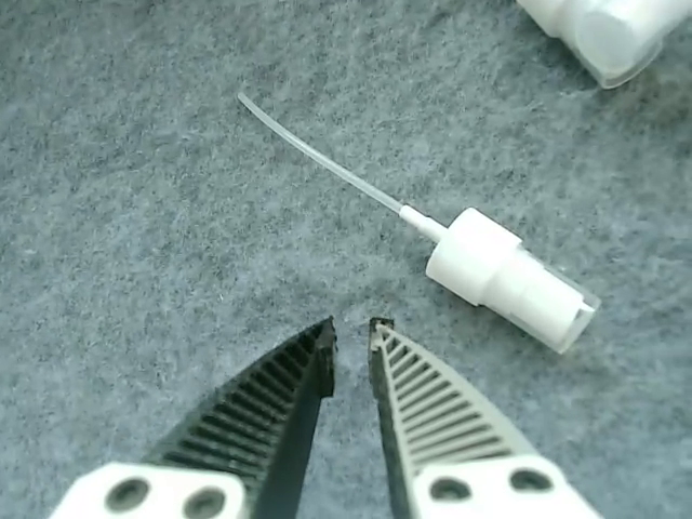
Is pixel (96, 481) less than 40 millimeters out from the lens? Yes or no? no
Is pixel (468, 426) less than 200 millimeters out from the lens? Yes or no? yes
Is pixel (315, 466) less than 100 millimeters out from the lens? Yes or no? no
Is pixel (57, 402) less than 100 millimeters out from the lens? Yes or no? no
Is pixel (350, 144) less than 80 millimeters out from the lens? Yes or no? no
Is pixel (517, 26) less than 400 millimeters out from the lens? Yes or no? yes
